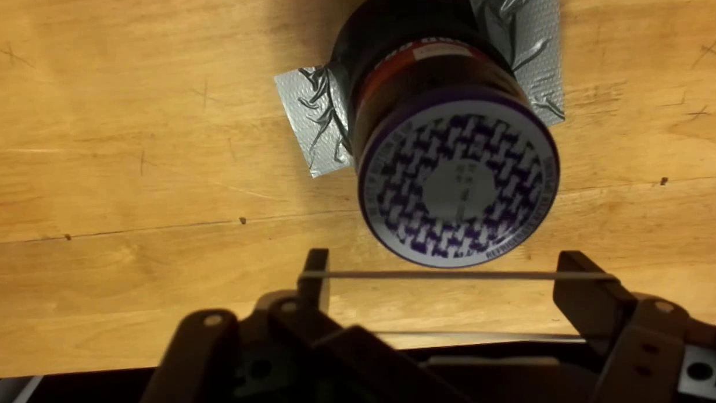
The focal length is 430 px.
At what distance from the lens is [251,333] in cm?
11.2

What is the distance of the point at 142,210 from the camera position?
305 mm

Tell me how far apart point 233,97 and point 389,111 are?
0.158 meters

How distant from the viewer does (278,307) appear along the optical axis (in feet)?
0.375

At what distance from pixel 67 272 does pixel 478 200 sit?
0.336m

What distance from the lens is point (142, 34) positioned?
0.804ft

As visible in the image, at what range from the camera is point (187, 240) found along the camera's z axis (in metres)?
0.317

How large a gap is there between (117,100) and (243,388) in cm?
22.3

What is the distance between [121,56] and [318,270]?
0.654 feet

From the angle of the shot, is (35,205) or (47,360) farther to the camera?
(47,360)

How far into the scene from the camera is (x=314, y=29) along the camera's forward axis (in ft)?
0.788

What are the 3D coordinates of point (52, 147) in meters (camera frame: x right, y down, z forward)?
(-0.200, -0.035, 0.282)

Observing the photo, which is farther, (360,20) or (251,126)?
(251,126)

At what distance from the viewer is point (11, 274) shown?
34.0cm

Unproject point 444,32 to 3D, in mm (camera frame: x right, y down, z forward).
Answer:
(36, -70, 178)

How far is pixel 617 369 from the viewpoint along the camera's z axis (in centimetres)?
8.3

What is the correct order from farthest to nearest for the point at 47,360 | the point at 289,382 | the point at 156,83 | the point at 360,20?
the point at 47,360
the point at 156,83
the point at 360,20
the point at 289,382
